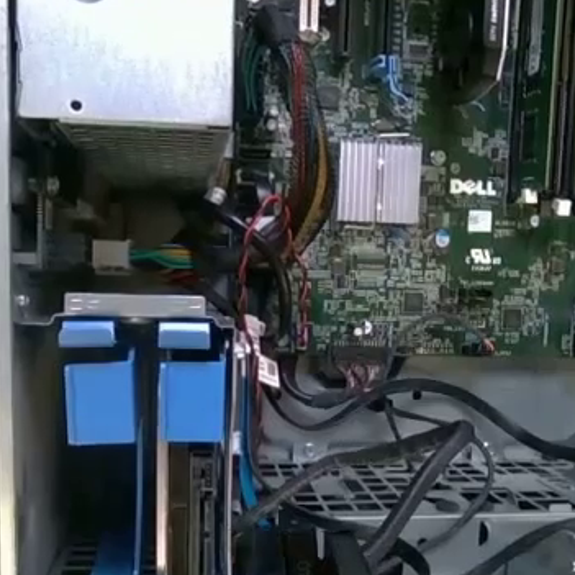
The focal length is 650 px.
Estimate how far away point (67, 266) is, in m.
0.220
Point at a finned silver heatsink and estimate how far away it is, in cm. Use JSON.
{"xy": [377, 192], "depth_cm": 33.8}
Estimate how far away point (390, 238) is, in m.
0.348
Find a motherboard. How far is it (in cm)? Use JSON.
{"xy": [523, 105], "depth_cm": 33.9}
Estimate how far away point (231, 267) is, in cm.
28.3
